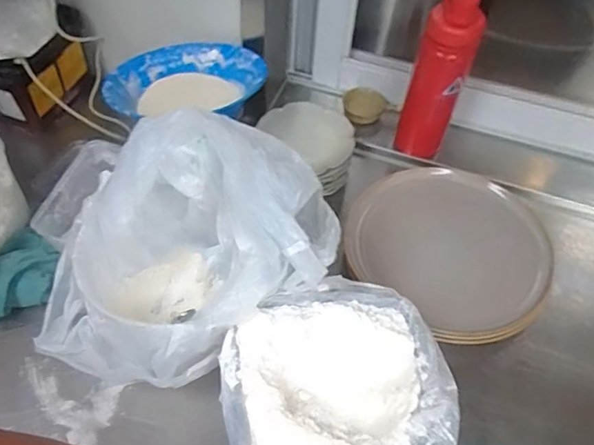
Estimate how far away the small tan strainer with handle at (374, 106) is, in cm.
82.8
